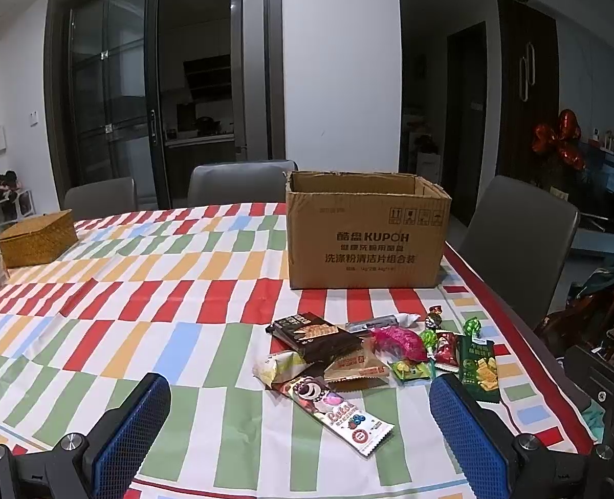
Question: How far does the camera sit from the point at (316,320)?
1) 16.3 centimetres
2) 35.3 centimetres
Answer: 2

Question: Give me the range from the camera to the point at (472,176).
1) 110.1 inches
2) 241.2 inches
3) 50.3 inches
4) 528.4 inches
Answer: 1

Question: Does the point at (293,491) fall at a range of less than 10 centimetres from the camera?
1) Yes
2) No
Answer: 2

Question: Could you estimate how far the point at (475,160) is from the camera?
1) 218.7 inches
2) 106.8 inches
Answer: 2

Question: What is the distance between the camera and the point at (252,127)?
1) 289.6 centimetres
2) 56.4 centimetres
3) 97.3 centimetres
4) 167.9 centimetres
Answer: 4

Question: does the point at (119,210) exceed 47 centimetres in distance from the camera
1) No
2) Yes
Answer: 2

